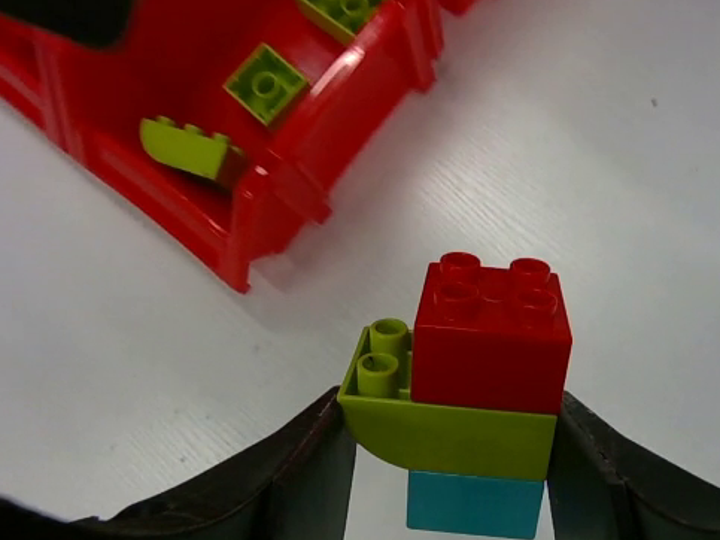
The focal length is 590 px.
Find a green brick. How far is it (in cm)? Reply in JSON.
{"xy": [266, 82], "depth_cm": 30.2}
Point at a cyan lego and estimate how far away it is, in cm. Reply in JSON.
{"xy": [444, 503], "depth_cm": 13.9}
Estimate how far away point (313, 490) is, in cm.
10.0
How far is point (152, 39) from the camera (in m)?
0.28
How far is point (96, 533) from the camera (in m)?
0.04
